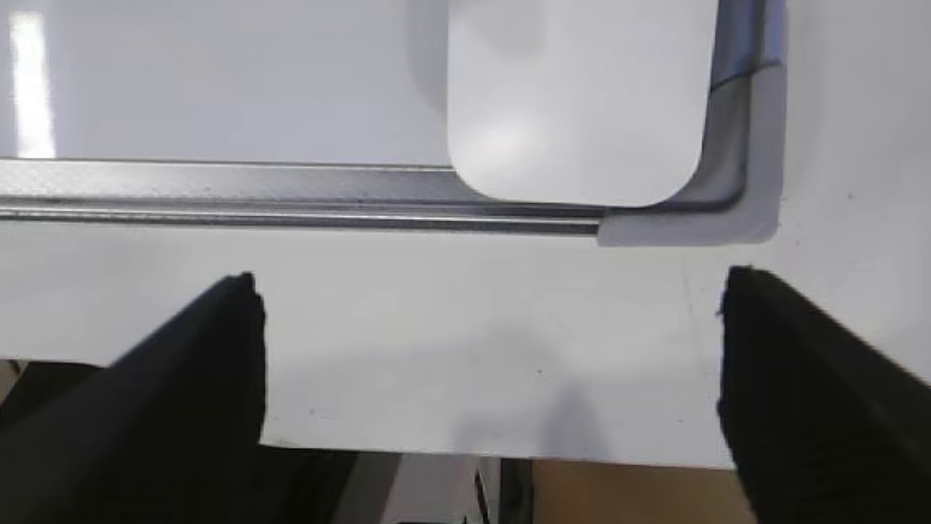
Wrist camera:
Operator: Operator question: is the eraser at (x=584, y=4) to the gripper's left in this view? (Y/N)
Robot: N
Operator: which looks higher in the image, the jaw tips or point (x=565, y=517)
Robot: the jaw tips
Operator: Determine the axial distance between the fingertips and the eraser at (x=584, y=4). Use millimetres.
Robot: 81mm
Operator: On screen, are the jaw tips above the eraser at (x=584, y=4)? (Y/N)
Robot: N
